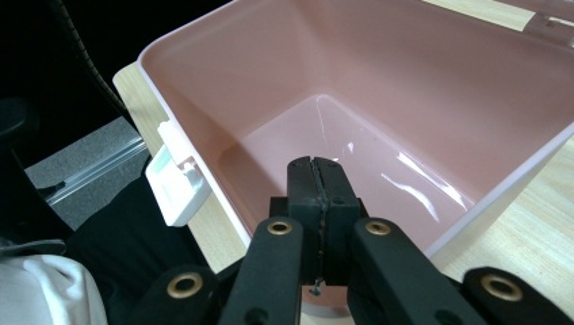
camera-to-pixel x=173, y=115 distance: 0.148 m
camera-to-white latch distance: 0.148 m
